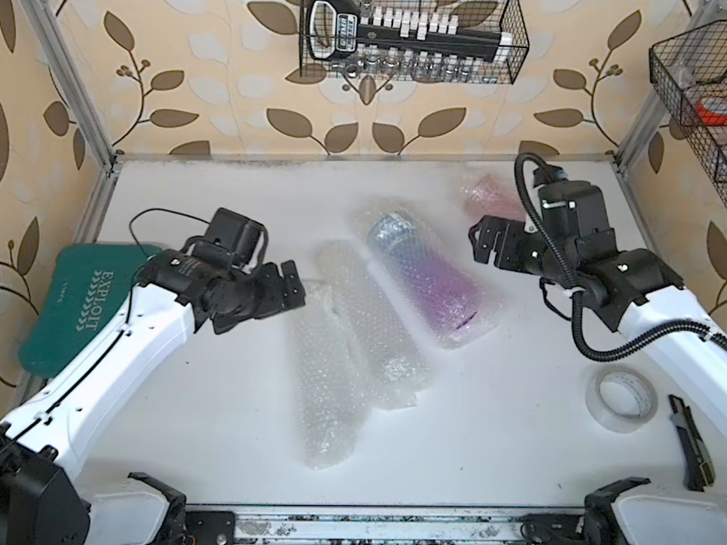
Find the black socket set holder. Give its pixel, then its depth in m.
(338, 29), 0.861 m
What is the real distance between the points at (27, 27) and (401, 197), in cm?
76.3
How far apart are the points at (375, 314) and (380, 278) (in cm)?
13.8
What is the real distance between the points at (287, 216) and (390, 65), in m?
0.386
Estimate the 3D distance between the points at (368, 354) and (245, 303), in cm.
26.6
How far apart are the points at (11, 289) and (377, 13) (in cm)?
76.2
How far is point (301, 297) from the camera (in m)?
0.730
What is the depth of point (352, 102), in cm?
115.1
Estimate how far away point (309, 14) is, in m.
0.844
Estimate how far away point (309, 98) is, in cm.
114.5
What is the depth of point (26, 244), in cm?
96.9
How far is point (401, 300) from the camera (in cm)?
97.9
